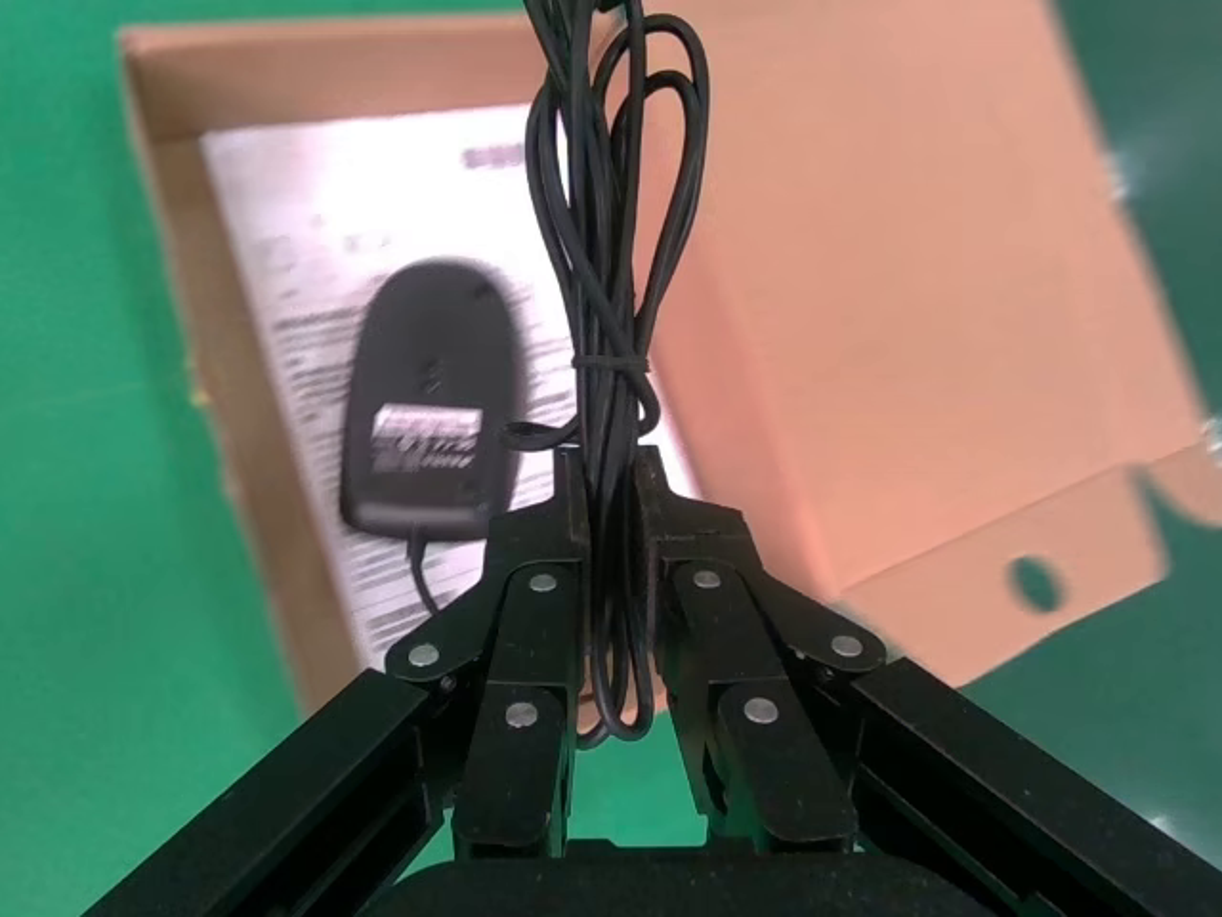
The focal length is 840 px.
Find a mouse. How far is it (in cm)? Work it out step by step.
Location: (440, 381)
Edge pixels: (420, 540), (450, 263)
Size in pixels = √((450 - 420)² + (540 - 263)²) = 279 px
Physical size ≈ 10.6 cm
Depth = focal length × physical size / size in pixels = 840 × 10.6 / 279 = 31.9 cm
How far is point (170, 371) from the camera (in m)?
0.30
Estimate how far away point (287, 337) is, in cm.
31.3
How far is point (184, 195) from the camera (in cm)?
30.7
